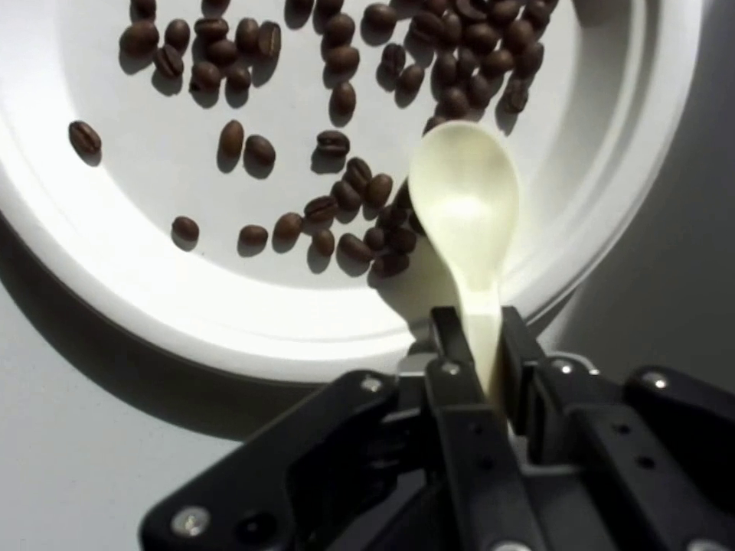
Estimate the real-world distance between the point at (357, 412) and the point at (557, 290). Roughly 10 centimeters.
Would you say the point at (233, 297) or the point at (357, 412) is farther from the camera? The point at (233, 297) is further away.
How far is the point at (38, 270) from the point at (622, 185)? About 19 centimeters, straight-line.
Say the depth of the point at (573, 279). Looks like 18 centimeters.
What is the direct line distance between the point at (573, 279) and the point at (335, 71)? I get 10 centimeters.
